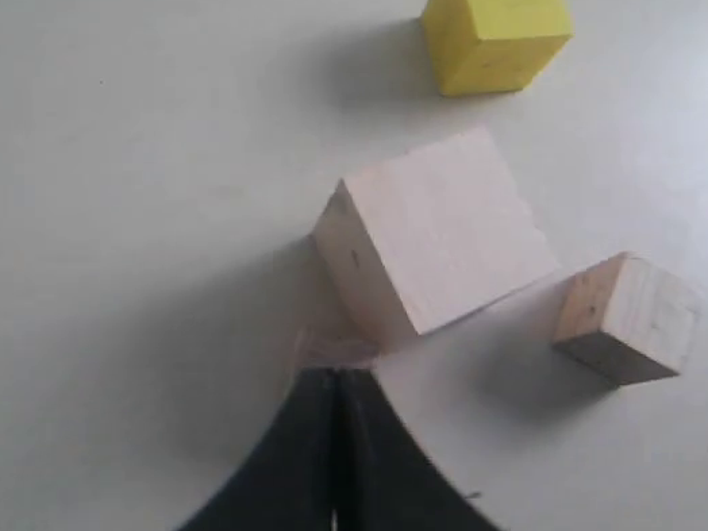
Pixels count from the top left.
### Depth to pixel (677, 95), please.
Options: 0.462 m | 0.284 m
0.462 m

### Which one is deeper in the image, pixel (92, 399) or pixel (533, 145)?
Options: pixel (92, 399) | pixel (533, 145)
pixel (533, 145)

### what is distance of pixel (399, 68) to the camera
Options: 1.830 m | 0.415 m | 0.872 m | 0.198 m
0.415 m

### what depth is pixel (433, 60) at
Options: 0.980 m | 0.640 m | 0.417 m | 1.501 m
0.417 m

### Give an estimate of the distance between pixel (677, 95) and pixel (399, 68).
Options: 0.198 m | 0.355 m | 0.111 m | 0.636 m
0.198 m

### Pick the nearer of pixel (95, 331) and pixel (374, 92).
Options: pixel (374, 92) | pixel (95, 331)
pixel (95, 331)

